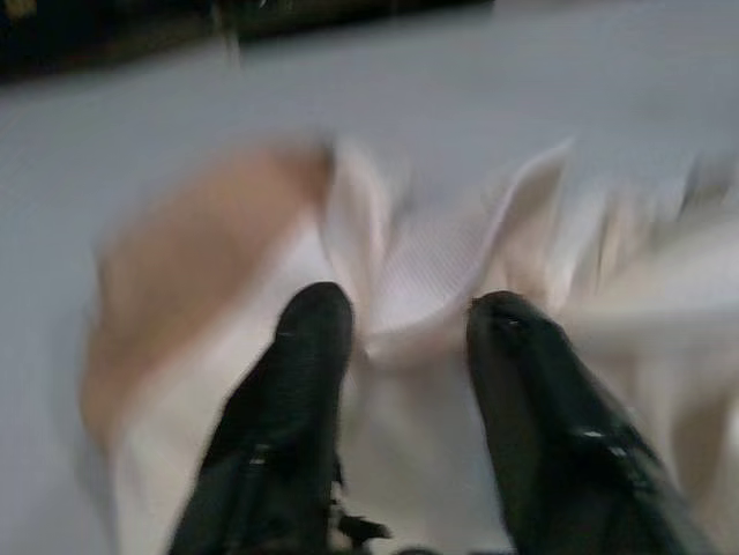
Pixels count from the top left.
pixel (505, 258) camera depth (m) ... 0.12
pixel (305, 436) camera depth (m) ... 0.06
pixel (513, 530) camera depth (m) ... 0.07
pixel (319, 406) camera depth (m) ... 0.07
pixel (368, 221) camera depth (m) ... 0.13
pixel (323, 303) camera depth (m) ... 0.09
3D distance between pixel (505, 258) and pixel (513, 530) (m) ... 0.06
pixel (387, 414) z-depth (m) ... 0.10
